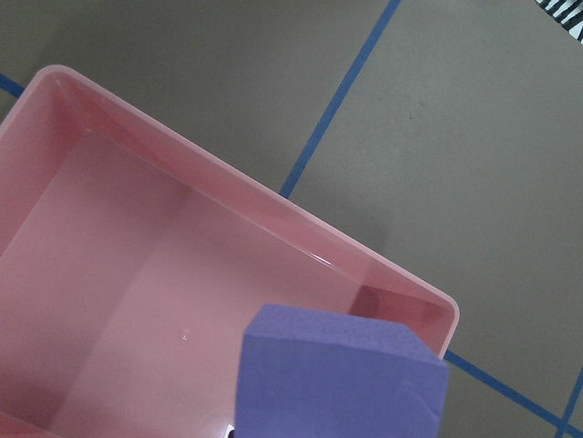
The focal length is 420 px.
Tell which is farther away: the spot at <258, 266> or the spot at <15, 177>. The spot at <258, 266>
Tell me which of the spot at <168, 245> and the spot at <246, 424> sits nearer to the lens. The spot at <246, 424>
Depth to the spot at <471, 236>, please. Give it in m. 0.433 m
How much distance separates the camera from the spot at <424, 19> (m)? 0.435 m
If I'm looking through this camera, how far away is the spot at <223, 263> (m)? 0.365 m
